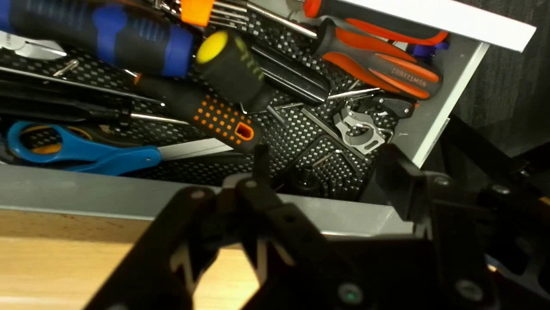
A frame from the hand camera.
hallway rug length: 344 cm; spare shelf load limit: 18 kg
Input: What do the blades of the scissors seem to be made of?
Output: They seem to be made of metal.
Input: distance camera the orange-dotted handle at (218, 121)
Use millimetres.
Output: 253mm
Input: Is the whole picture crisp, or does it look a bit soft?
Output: It looks a bit soft and grainy, with the fine details blurred.
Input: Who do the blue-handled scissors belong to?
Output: I can't tell from the photo who owns the scissors.
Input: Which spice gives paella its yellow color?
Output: Saffron
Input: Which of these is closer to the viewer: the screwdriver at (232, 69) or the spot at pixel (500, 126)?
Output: The screwdriver at (232, 69)
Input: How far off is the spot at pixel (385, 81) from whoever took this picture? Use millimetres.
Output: 247mm
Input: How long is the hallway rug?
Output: The hallway rug is 344 cm long.
